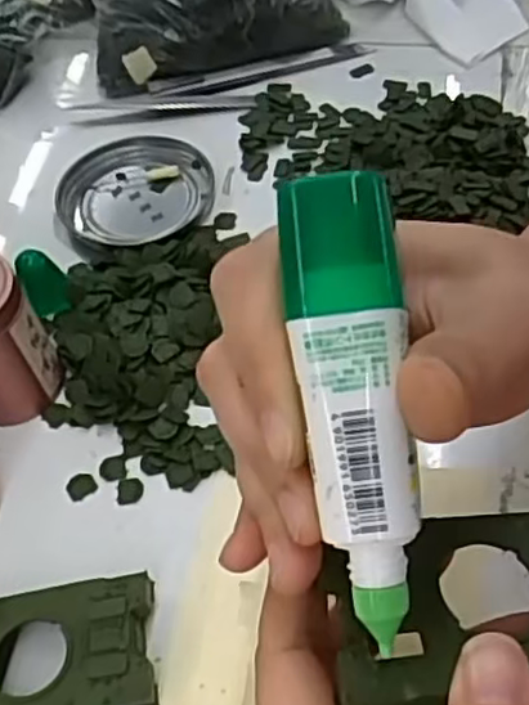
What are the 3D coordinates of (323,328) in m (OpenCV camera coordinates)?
(0.012, -0.004, 0.162)

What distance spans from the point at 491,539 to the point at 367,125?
1.019 ft

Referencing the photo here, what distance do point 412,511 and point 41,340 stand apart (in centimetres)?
22.8

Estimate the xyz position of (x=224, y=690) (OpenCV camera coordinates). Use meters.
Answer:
(-0.014, 0.119, 0.288)

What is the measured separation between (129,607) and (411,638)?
0.453 feet

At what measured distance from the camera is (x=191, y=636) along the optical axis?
0.302m

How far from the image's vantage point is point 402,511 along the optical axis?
16.4cm

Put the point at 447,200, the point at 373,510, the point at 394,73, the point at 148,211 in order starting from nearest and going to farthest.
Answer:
the point at 373,510 < the point at 447,200 < the point at 148,211 < the point at 394,73

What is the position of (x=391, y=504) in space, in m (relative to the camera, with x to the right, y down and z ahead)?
(0.026, 0.031, 0.163)

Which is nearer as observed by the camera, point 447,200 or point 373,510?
point 373,510

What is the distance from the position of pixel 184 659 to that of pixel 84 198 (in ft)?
0.840

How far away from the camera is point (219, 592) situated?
0.310 m

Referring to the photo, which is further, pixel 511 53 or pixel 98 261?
pixel 511 53

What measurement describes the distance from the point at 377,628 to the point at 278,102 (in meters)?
0.369

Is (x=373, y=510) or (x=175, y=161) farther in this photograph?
(x=175, y=161)

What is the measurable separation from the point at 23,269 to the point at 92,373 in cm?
6.3

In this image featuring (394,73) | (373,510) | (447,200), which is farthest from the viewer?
(394,73)

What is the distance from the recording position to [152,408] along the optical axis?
1.182ft

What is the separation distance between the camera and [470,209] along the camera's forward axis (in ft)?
1.275

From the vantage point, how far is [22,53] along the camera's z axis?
0.495 m

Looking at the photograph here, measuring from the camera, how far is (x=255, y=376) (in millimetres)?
174

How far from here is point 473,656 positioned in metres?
0.170

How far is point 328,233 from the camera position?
0.558 ft
